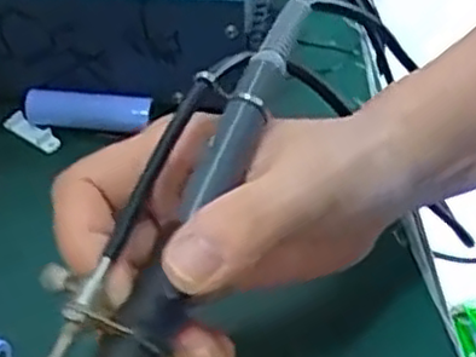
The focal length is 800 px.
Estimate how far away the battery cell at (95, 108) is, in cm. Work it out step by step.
Opposite edges: (23, 105), (150, 115)
True span ≈ 6.4 cm
Span in pixels = √((150 − 23)² + (115 − 105)²) = 127 px
Depth = focal length × true span / span in pixels = 800 × 6.4 / 127 = 40.3 cm
